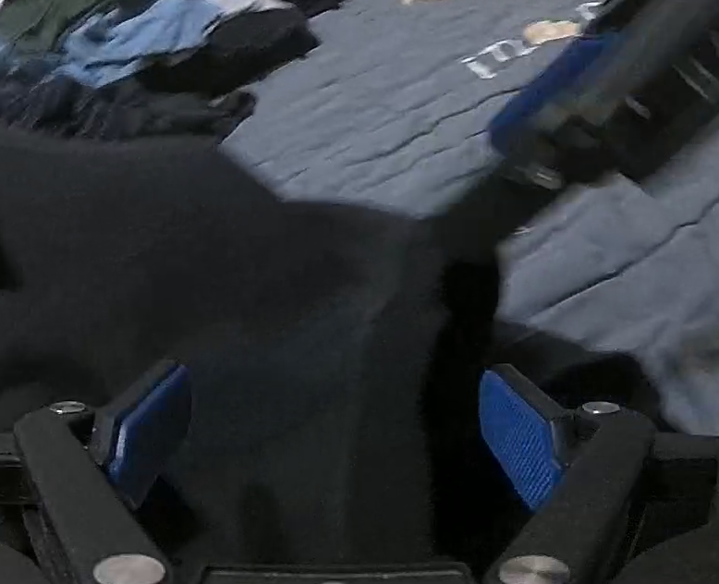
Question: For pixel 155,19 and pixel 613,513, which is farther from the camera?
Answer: pixel 155,19

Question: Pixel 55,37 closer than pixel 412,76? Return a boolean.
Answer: false

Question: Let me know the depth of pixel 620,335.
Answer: 0.322m

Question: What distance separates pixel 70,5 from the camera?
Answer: 0.948m

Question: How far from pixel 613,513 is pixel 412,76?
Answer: 0.654m

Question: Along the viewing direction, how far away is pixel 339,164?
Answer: 0.552m

